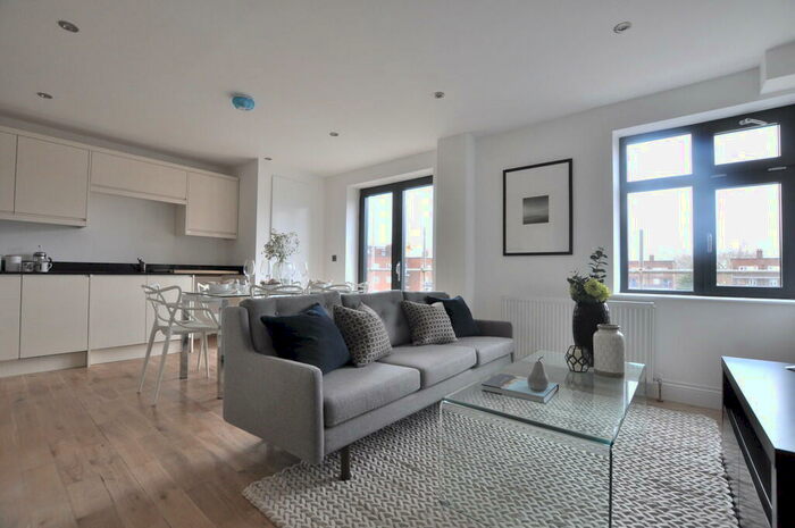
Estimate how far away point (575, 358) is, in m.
1.723
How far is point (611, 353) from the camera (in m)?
1.651
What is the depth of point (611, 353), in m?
1.651
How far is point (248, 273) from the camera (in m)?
2.759
